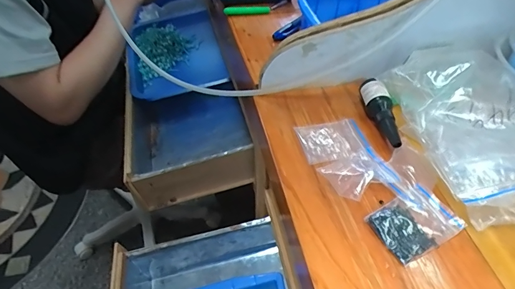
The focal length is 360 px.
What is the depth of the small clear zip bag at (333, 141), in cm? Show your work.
Endpoints: (301, 145), (358, 134)
True size ≈ 5.7 cm
Size in the image = √((358 − 301)² + (145 − 134)²) = 58 px
Distance = focal length × true size ÷ size in the image = 360 × 5.7 ÷ 58 = 35.4 cm
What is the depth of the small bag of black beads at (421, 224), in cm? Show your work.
Endpoints: (384, 245), (446, 206)
True size ≈ 6.1 cm
Size in the image = √((446 − 384)² + (245 − 206)²) = 73 px
Distance = focal length × true size ÷ size in the image = 360 × 6.1 ÷ 73 = 30.1 cm
